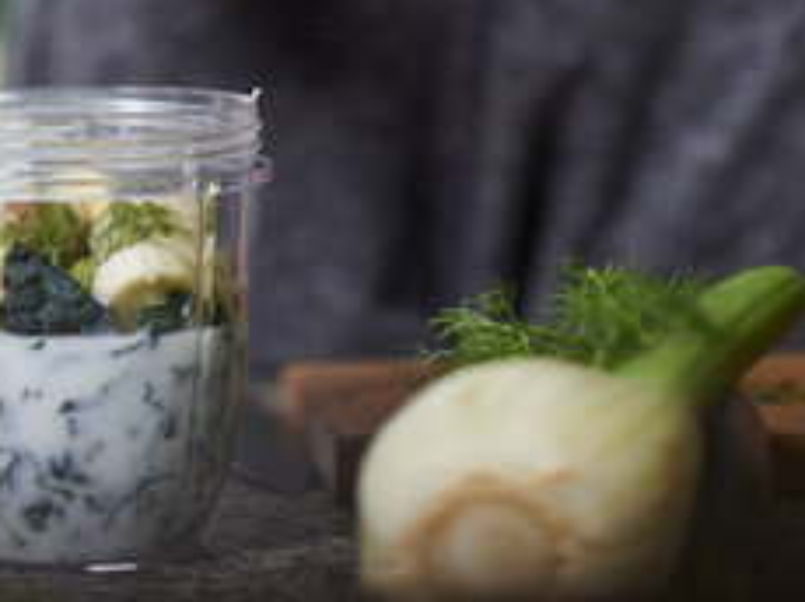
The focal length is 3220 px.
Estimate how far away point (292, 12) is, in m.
1.37
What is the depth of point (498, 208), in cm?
136.3
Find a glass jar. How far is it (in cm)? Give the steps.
Position in the image: (78, 309)
Edges: (75, 89), (78, 565)
Size in pixels = √((78 - 75)² + (565 - 89)²) = 476 px
Actual size ≈ 13.7 cm
Depth = focal length · actual size / size in pixels = 3220 · 13.7 / 476 = 92.7 cm
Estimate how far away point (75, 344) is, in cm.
91.2
